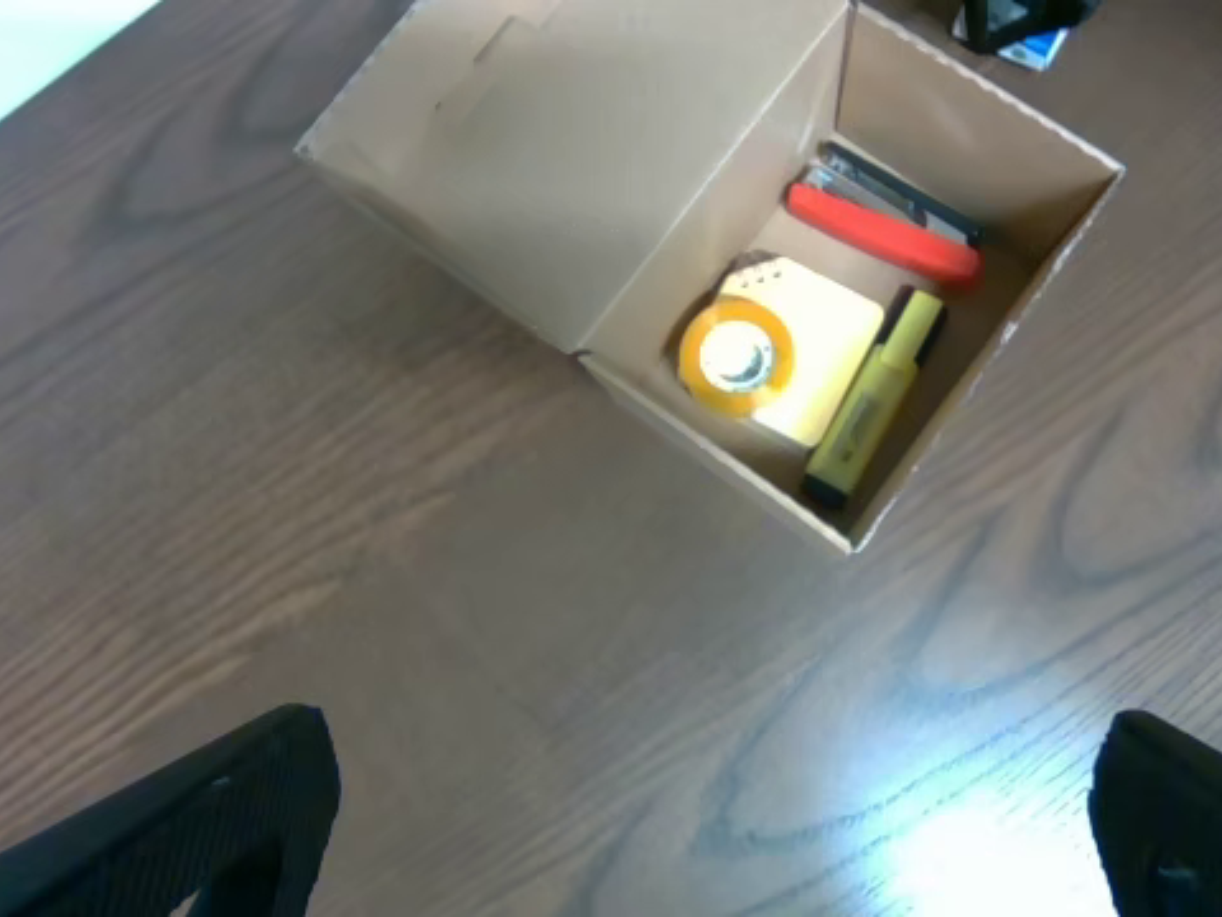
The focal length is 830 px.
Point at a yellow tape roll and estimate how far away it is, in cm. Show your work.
Location: (737, 355)
Edges: (696, 398), (777, 317)
Apparent size = sqrt((777 - 696)**2 + (398 - 317)**2) = 115 px
Physical size ~ 5.5 cm
Distance = focal length * physical size / apparent size = 830 * 5.5 / 115 = 39.7 cm
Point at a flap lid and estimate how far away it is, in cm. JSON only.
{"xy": [538, 118], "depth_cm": 35.5}
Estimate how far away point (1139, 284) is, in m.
0.421
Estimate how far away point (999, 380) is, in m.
0.419
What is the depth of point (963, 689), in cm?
39.9
